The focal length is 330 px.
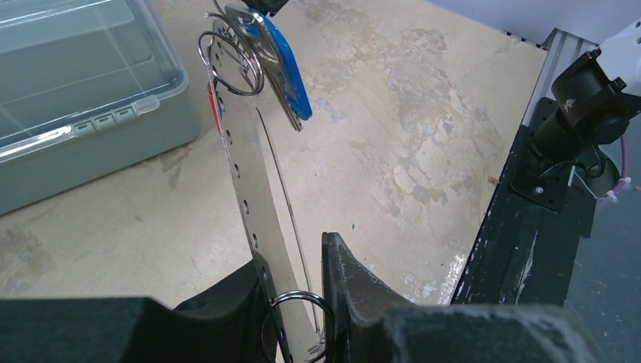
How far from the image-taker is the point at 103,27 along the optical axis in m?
0.277

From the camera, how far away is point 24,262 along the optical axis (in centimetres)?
36.5

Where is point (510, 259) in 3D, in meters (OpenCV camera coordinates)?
(0.227, 0.093, 0.396)

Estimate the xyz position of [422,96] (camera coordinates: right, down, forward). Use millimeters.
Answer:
(156, -141, 521)

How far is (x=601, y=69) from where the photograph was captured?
0.346 metres

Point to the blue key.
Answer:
[291,76]

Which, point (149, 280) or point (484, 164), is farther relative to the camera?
point (484, 164)

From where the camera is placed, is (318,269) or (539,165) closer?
(318,269)

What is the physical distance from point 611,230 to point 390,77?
1.229ft

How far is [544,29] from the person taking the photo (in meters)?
0.622

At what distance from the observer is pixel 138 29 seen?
0.973ft

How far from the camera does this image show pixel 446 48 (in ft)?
1.905

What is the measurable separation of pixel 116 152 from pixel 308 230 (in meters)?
0.246

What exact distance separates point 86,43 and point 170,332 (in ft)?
1.123

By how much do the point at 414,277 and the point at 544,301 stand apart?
15.0 centimetres

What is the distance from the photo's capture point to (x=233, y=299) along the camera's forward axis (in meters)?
0.074

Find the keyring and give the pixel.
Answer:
(260, 79)

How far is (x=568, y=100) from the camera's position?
0.378 m

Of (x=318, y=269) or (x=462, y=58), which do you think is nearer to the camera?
(x=318, y=269)
